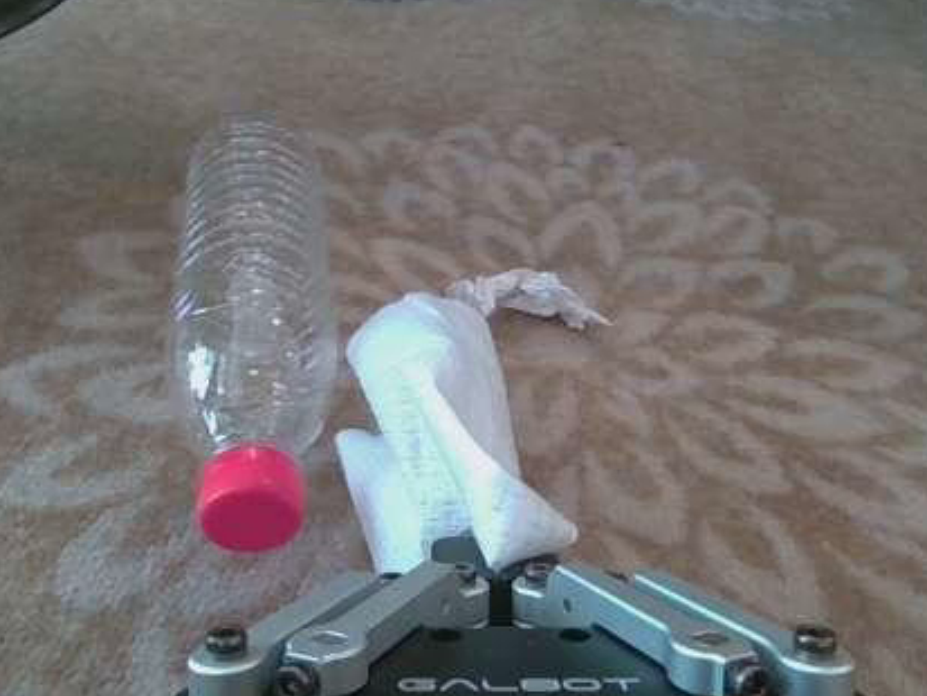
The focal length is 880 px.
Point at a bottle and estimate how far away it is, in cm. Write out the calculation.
Position in the image: (254, 319)
Edges: (173, 333), (335, 333)
Size in pixels = 335 - 173 = 162 px
Actual size ≈ 5.9 cm
Depth = focal length * actual size / size in pixels = 880 * 5.9 / 162 = 32.0 cm
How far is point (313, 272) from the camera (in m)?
0.340
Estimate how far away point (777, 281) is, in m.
0.456
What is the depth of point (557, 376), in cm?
38.1
